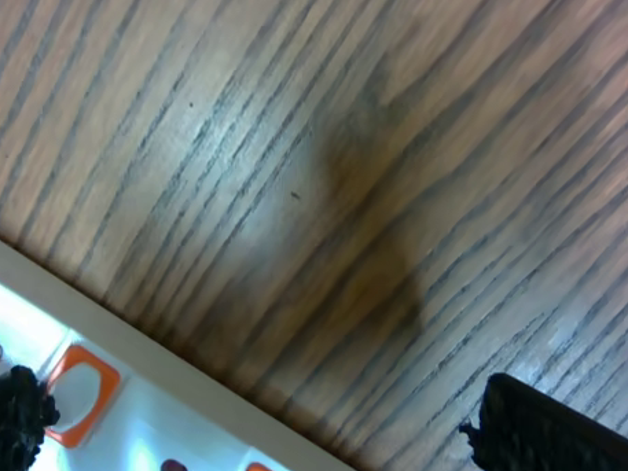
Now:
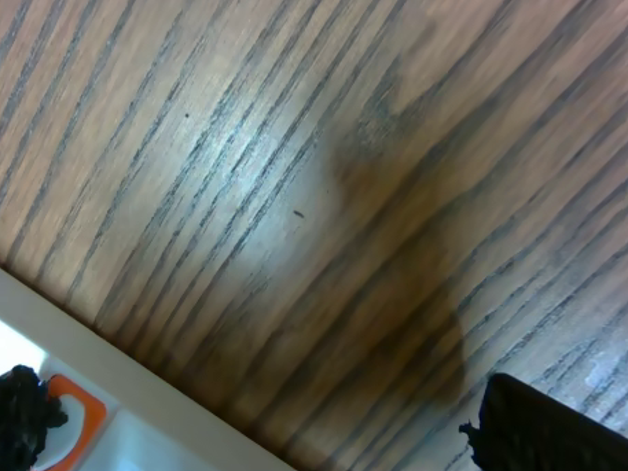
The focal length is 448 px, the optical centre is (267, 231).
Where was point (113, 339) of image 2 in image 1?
[122, 313]
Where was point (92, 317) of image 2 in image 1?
[102, 293]
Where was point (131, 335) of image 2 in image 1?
[139, 309]
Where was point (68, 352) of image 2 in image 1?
[81, 324]
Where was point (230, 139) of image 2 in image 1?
[231, 127]
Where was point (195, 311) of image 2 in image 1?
[199, 286]
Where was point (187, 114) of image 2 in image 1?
[191, 104]
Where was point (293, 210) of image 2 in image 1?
[290, 192]
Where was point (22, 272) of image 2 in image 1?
[33, 252]
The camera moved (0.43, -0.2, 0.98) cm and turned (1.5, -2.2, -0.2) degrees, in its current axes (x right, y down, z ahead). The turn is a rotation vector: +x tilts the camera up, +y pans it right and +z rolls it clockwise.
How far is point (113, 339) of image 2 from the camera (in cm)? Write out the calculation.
Match in image 1: (122, 313)
Lens distortion: small
Corrected for the turn = (122, 313) rotated by (-1.5, 2.2, 0.2) degrees = (140, 324)
Shift in x = 140 - 113 = 27 px
Pixels from centre = 140 - 267 = -127 px
Depth = (focal length * move right - pixels from centre * move ahead) / shift = (448 * 0.43 - (-127) * 0.98) / 27 = (192.64 - (-124.46)) / 27 = 317.1 / 27 = 11.7 cm
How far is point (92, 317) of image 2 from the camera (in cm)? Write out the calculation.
Match in image 1: (102, 293)
Lens distortion: small
Corrected for the turn = (102, 293) rotated by (-1.5, 2.2, 0.2) degrees = (120, 304)
Shift in x = 120 - 92 = 28 px
Pixels from centre = 120 - 267 = -147 px
Depth = (focal length * move right - pixels from centre * move ahead) / shift = (448 * 0.43 - (-147) * 0.98) / 28 = (192.64 - (-144.06)) / 28 = 336.7 / 28 = 12.0 cm
